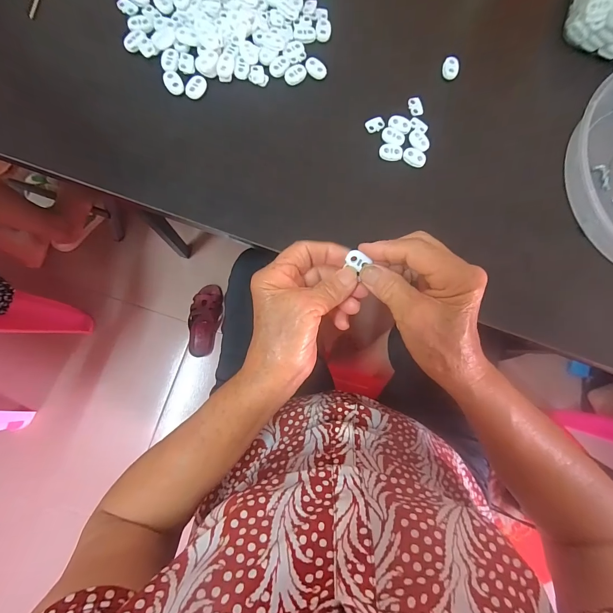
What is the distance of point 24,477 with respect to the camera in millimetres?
1004

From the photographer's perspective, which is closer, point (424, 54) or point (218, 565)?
point (218, 565)

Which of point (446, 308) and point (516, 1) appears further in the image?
point (516, 1)

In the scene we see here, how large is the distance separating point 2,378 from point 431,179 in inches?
46.18

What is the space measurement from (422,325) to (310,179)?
0.190m

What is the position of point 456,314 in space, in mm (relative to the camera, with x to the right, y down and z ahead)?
(98, 5, 208)

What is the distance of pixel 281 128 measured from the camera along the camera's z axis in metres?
0.317

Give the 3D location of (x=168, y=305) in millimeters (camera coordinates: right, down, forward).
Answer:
(-467, -4, 1085)

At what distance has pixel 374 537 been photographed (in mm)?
208

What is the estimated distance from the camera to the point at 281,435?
346mm

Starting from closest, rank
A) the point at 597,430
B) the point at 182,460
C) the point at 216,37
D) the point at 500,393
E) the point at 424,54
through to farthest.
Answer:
the point at 500,393, the point at 182,460, the point at 216,37, the point at 424,54, the point at 597,430

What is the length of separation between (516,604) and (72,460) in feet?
4.105

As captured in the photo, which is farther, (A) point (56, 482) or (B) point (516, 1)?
(A) point (56, 482)

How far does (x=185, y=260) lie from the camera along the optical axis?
1.086 meters

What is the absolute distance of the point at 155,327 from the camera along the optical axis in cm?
106.2

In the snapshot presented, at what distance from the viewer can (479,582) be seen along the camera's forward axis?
7.63 inches

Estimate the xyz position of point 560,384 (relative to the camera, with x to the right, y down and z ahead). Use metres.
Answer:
(0.861, 0.263, 1.085)

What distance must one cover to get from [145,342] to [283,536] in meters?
0.986

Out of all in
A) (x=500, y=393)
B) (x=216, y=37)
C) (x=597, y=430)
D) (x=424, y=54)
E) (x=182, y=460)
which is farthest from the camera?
(x=597, y=430)

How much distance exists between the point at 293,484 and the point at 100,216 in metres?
1.040

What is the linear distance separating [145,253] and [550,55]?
104.6 centimetres

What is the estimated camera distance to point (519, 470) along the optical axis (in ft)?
0.822

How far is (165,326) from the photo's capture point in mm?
1091
